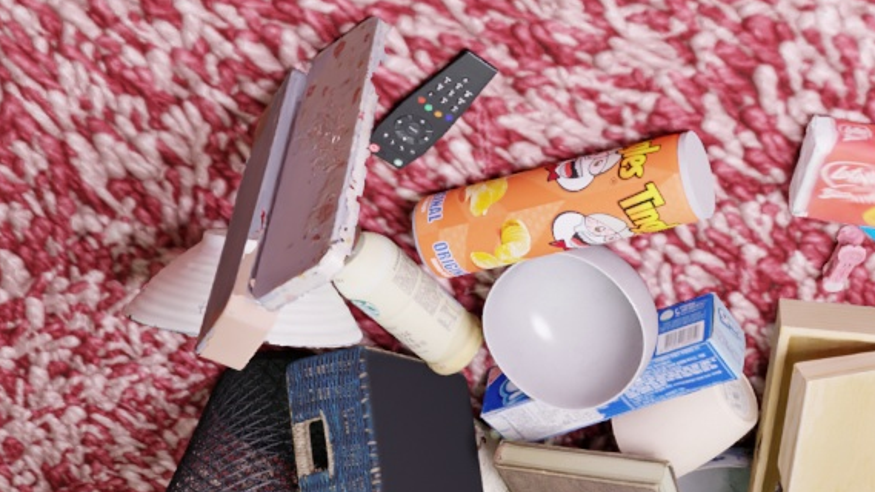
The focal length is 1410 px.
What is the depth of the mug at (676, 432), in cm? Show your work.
Opposite edges: (618, 449), (758, 404)
Actual size ≈ 12.5 cm
Apparent size = √((758 - 618)² + (449 - 404)²) = 147 px
Depth = focal length · actual size / apparent size = 1410 · 12.5 / 147 = 119.9 cm
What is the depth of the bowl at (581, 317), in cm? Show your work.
Opposite edges: (482, 324), (658, 324)
Actual size ≈ 13.6 cm
Apparent size = 658 - 482 = 176 px
Depth = focal length · actual size / apparent size = 1410 · 13.6 / 176 = 109.0 cm
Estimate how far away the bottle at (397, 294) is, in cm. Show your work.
Opposite edges: (350, 254), (475, 356)
Actual size ≈ 12.7 cm
Apparent size = √((475 - 350)² + (356 - 254)²) = 161 px
Depth = focal length · actual size / apparent size = 1410 · 12.7 / 161 = 111.2 cm
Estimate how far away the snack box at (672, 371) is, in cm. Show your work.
Opposite edges: (481, 413), (742, 332)
Actual size ≈ 22.6 cm
Apparent size = √((742 - 481)² + (413 - 332)²) = 273 px
Depth = focal length · actual size / apparent size = 1410 · 22.6 / 273 = 116.7 cm
